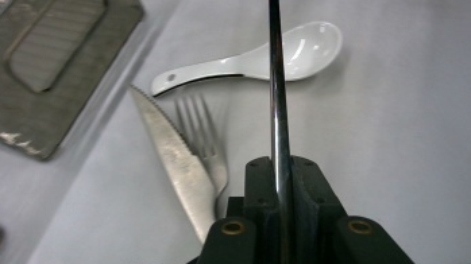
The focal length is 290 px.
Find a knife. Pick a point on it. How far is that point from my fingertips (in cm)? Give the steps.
Where the fingertips would meet: at (279, 179), depth: about 11.4 cm
Knife: at (188, 175), depth: about 16.7 cm
Ahead = object depth - fingertip depth = 16.7 - 11.4 = 5.3 cm
Right of the fingertips: about -4.8 cm
Down from the fingertips: about 0.1 cm
Distance = sqrt(ahead^2 + right^2 + down^2) = sqrt(5.3^2 + (-4.8)^2 + 0.1^2) = 7.2 cm
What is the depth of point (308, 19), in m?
0.224
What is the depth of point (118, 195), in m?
0.184
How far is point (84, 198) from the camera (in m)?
0.186
